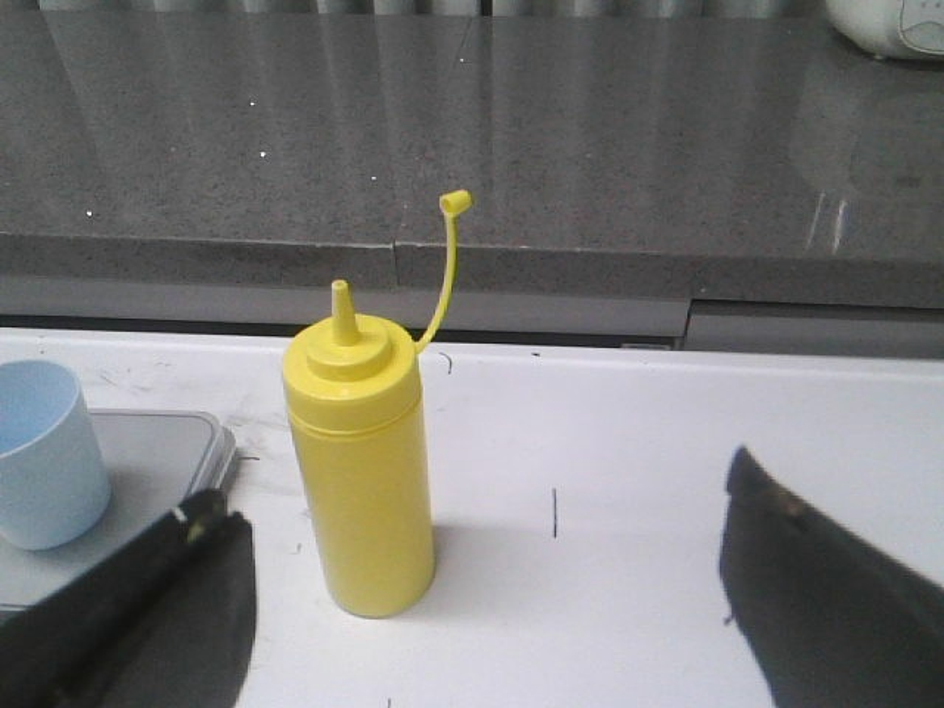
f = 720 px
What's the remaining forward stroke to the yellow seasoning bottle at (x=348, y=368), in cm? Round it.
18cm.
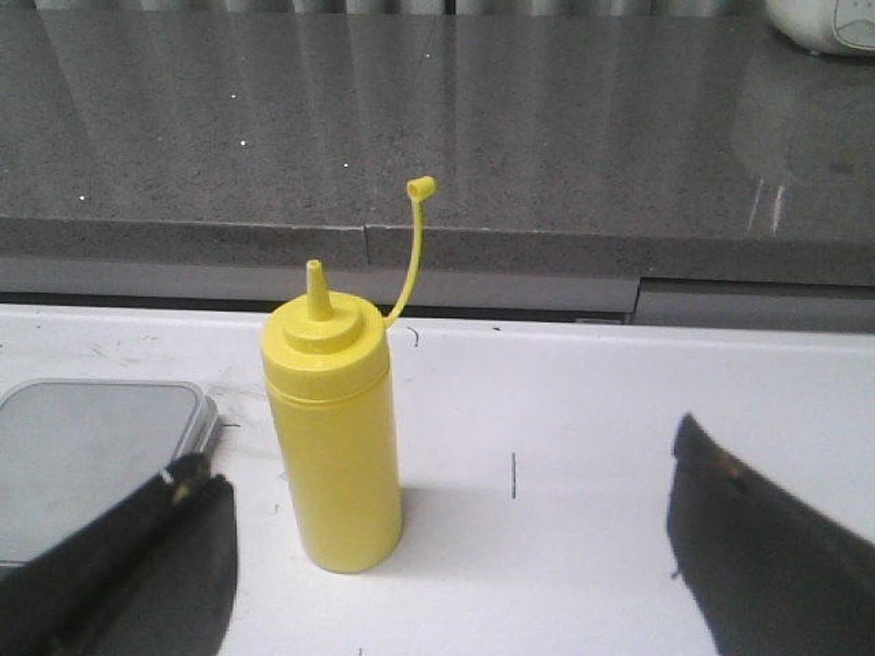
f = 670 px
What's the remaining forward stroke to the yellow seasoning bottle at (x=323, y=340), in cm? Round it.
18cm.
